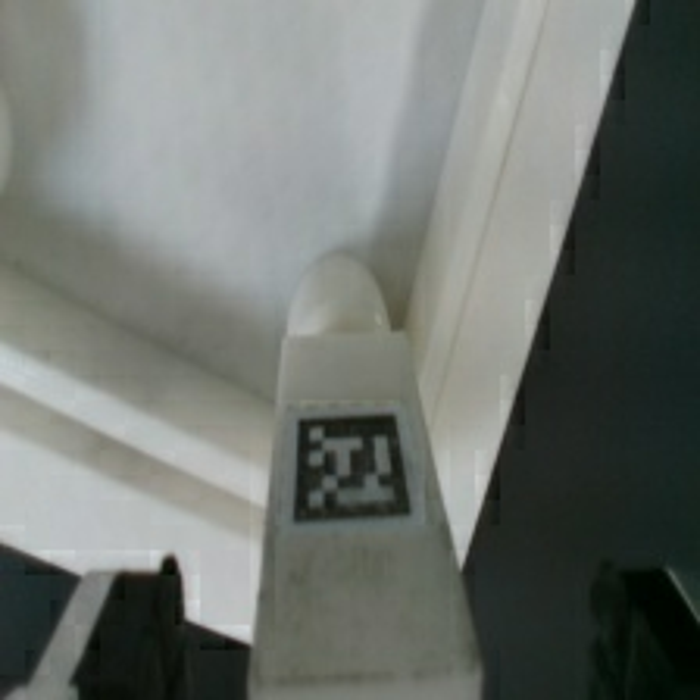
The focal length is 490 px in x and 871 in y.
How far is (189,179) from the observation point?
143mm

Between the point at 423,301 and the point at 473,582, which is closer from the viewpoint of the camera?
the point at 423,301

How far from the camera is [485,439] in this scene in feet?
0.462

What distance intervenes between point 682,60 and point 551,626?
12.3cm

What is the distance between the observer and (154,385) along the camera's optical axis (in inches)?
5.51

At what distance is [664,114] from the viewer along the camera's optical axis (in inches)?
6.08

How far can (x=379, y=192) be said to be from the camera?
149 mm

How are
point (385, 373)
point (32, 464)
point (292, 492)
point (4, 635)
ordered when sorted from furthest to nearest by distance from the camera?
point (4, 635) → point (32, 464) → point (385, 373) → point (292, 492)

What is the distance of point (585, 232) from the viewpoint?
0.161 m

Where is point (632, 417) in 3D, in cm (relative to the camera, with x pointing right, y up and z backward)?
(10.0, -1.5, -17.8)

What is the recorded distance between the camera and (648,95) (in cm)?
15.3

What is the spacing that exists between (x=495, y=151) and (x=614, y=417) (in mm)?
90

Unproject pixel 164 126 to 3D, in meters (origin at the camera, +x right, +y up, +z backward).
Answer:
(-0.054, 0.034, -0.139)

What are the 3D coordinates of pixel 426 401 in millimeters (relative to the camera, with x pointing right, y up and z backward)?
(20, -9, -136)

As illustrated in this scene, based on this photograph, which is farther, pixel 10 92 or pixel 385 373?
pixel 10 92

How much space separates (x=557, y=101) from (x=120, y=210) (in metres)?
0.120

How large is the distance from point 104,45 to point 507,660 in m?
0.185

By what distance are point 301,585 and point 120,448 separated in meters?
0.082

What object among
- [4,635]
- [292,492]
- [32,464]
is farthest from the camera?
[4,635]

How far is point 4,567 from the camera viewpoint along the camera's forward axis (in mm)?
168

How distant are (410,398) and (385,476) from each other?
18 mm

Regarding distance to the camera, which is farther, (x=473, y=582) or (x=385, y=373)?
(x=473, y=582)

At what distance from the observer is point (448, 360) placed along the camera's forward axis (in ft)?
0.441
